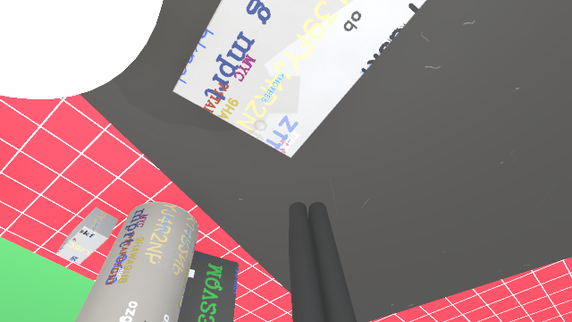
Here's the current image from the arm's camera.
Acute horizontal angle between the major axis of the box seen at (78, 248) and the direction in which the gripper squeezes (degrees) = 44
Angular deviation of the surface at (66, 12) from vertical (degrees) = 56
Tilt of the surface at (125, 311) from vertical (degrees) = 0
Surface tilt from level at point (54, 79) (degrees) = 54
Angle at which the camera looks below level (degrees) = 54
